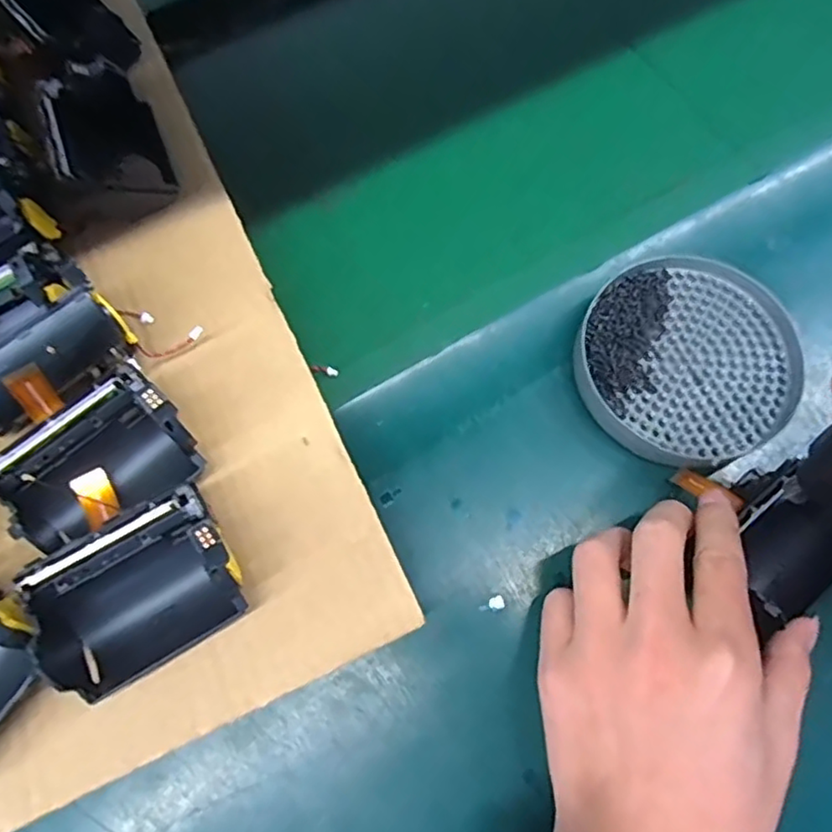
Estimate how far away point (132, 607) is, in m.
0.219
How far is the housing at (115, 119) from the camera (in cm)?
31.9
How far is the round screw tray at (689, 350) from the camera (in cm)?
33.9
